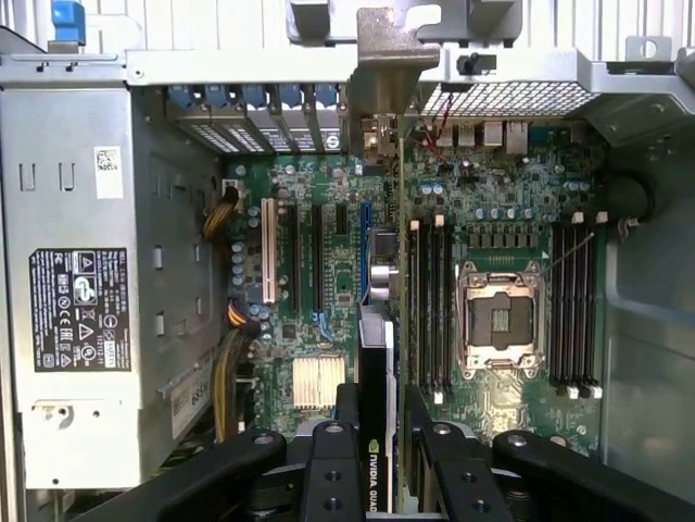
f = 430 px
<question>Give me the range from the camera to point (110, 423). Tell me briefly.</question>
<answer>About 22.6 centimeters.</answer>
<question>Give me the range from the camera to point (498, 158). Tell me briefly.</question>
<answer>About 35.5 centimeters.</answer>
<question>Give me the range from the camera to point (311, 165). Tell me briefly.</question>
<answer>About 35.9 centimeters.</answer>
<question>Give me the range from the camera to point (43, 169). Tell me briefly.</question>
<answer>About 21.4 centimeters.</answer>
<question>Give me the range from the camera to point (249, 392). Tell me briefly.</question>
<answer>About 36.7 centimeters.</answer>
